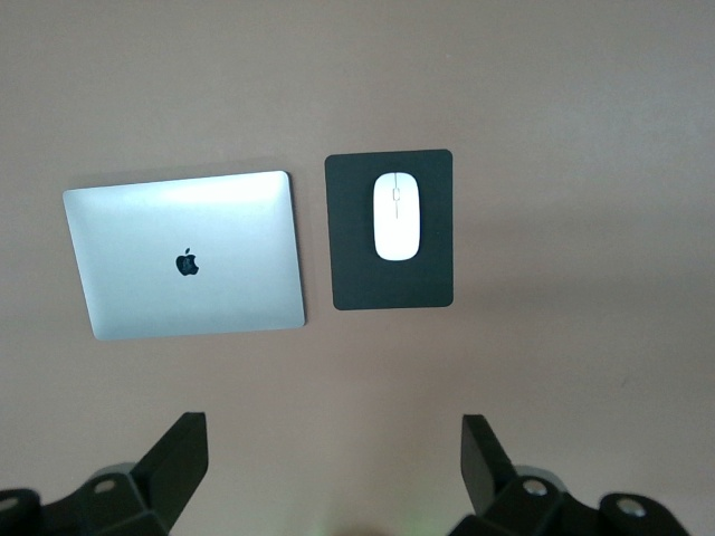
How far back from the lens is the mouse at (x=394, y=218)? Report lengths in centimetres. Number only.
56.3
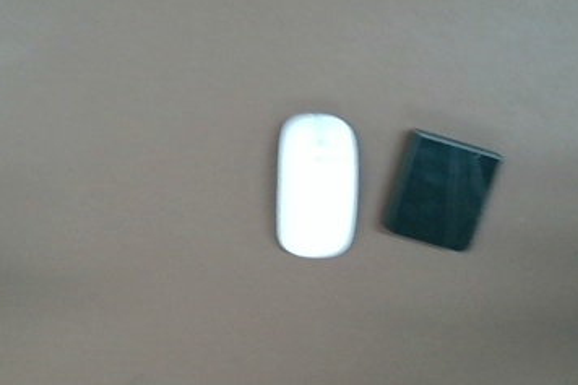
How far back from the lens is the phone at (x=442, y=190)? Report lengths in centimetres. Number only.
49.7
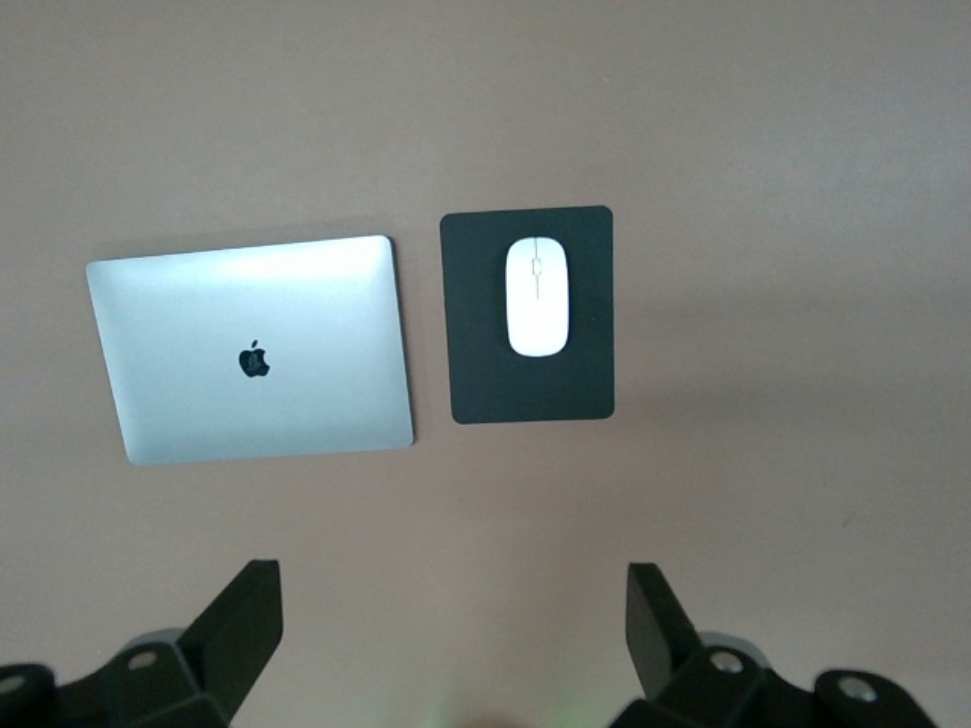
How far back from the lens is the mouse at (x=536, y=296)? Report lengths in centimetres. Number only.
56.5
